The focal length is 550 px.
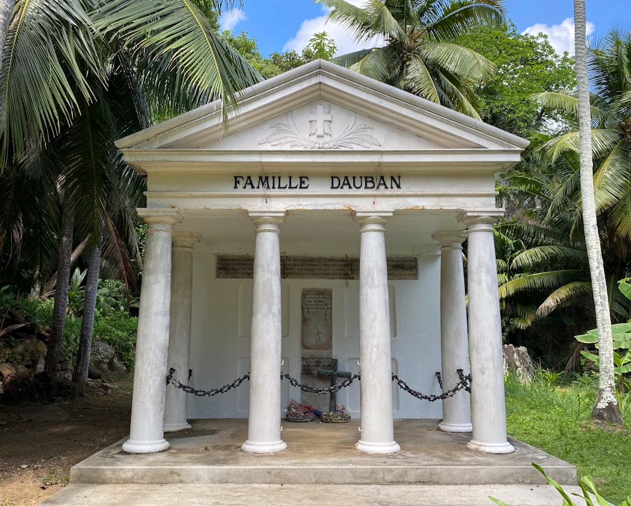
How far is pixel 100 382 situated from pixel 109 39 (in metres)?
12.9

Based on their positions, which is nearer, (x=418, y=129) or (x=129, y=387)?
(x=418, y=129)

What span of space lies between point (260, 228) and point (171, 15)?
3.30 m

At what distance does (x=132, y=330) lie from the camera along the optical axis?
23406 millimetres

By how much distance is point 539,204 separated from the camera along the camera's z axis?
25578mm

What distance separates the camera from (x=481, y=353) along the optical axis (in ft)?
27.8

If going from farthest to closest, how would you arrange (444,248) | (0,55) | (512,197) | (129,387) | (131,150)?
(512,197) > (129,387) > (444,248) > (131,150) > (0,55)

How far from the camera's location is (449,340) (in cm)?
1008

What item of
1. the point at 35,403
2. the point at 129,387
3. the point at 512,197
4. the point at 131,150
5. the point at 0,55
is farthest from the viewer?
the point at 512,197

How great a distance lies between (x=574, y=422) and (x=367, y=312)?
25.4 ft

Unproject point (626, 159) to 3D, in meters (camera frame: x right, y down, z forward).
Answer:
(10.50, -3.16, 18.55)

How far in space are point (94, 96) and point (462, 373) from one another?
8239 millimetres

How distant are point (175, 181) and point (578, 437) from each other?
9.88 meters

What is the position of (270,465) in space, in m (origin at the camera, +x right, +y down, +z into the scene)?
(-0.61, 2.86, 7.38)

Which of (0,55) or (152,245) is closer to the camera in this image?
(0,55)

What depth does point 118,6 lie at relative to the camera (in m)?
8.02

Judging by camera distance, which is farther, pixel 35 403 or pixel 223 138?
pixel 35 403

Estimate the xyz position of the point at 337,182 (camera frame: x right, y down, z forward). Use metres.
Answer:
(0.35, -1.13, 8.74)

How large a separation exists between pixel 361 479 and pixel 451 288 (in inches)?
165

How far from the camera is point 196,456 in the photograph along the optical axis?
790 cm

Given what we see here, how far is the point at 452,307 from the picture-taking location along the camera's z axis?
10.2m

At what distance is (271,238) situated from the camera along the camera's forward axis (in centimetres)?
870

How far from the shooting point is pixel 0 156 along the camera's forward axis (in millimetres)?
8234
